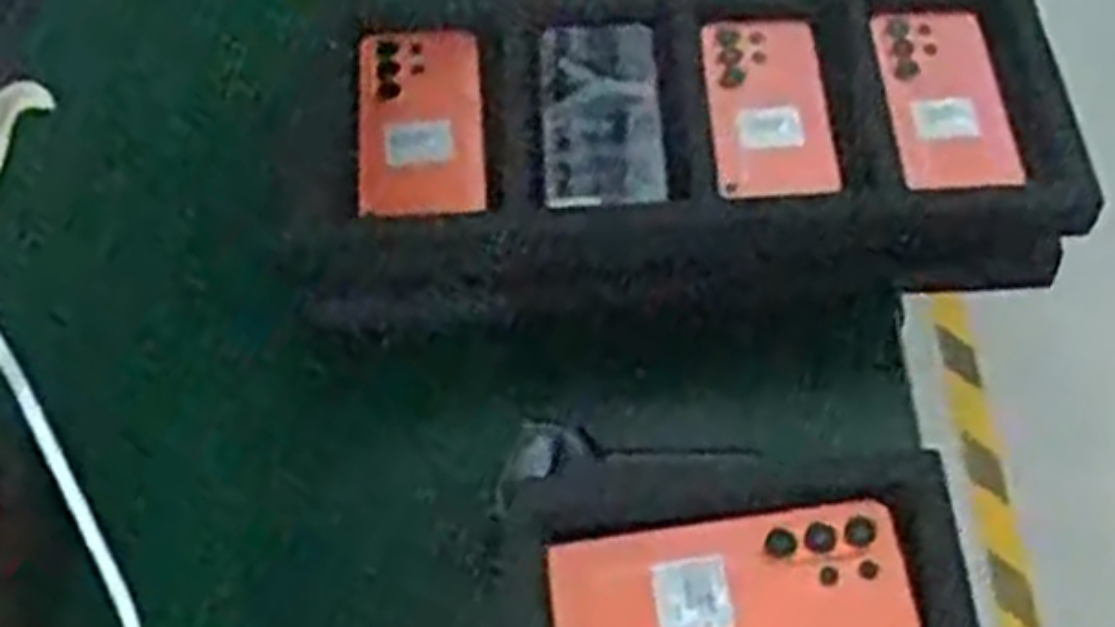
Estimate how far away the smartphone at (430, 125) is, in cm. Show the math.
Edge pixels: (422, 30), (422, 218)
Physical size parallel to the image plane ≈ 12.0 cm
Size in the image = 218 − 30 = 188 px
Focal length ≈ 1410 px
Distance = focal length × physical size ÷ size in the image = 1410 × 12.0 ÷ 188 = 90.0 cm
